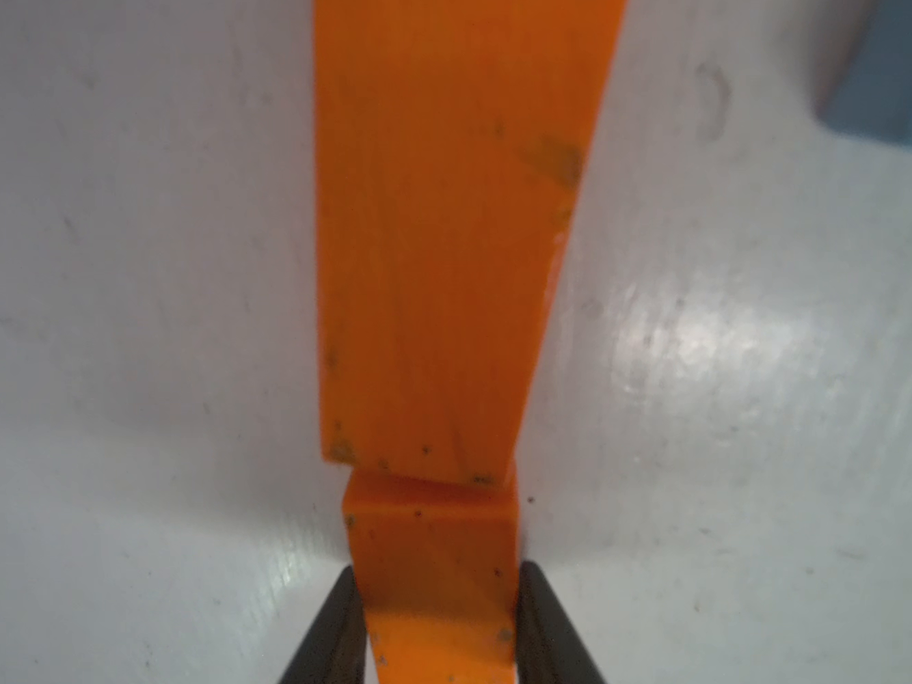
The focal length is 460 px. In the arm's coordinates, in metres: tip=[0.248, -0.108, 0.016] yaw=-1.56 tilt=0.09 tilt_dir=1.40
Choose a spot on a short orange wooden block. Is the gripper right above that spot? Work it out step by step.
Short orange wooden block: at (431, 594)
Spot straight below the gripper: (418, 576)
Error right in the image: about 0.003 m
Error up in the image: about 0.013 m, ignoring height (the point only appears below the landing spot because of the viewpoint)
Image right, in the arm's axes = (cos(yaw), sin(yaw)) = (cos(-1.56), sin(-1.56)) = (0.011, -1.000)
Image up, in the arm's axes = (-sin(yaw), cos(yaw)) = (1.000, 0.011)
Move = error right * image right + error up * image up = 0.003 * (0.011, -1.000) + 0.013 * (1.000, 0.011) = (0.013, -0.003) m
New position = tip + move = (0.248, -0.108) + (0.013, -0.003) = (0.261, -0.111) m
Length of the move = sqrt(0.013^2 + (-0.003)^2) = 0.013 m
Lined up (within 0.02 m)? 0.013 < 0.02, so yes
